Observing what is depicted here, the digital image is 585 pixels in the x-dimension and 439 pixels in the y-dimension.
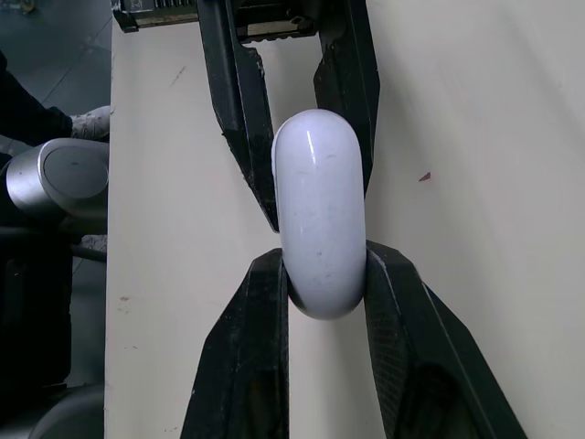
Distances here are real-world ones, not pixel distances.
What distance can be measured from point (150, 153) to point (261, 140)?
0.129 meters

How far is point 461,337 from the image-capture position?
6.4 cm

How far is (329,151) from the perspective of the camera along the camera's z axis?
78 mm

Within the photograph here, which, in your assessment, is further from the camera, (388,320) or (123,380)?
(123,380)

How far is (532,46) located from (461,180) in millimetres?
95

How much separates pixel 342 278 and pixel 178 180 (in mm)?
145

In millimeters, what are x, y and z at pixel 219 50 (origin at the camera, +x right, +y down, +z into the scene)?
(-20, -47, 98)

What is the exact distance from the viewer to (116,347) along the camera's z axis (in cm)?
17.4

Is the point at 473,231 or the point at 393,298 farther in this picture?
the point at 473,231

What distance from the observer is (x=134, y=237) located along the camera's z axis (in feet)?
0.623

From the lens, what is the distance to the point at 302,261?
3.05 inches

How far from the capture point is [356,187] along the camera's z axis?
8.1 centimetres

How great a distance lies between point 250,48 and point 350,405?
0.475 ft

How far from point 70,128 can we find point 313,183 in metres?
1.088

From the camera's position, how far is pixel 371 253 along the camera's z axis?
84mm

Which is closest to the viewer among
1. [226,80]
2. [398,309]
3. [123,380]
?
[398,309]

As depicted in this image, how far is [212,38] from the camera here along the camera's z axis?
0.099 meters

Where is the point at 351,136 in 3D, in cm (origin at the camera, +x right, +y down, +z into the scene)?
(1.3, -1.9, 8.2)

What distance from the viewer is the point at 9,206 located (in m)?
0.303

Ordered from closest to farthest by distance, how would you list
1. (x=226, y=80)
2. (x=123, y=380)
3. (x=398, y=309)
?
(x=398, y=309) → (x=226, y=80) → (x=123, y=380)

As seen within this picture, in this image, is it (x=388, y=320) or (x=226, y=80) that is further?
(x=226, y=80)

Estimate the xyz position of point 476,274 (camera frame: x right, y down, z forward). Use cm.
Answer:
(8.5, 2.5, 16.5)
